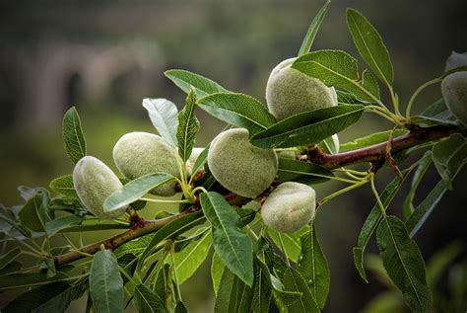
**Question:** What distance separates the brown branch at (231, 197) from the camera?
**Answer:** 0.409 metres

**Question:** What distance separates the point at (460, 133) from the camera?
**Answer:** 0.382 metres

**Question:** What distance separates the unripe almond at (296, 92) from the camera?
**Answer:** 0.392 metres

**Question:** What distance separates the green leaf at (308, 127) from the camera?
**Answer:** 0.389 metres

**Question:** What distance separates the point at (262, 266) from the camera?
**Answer:** 0.397 metres

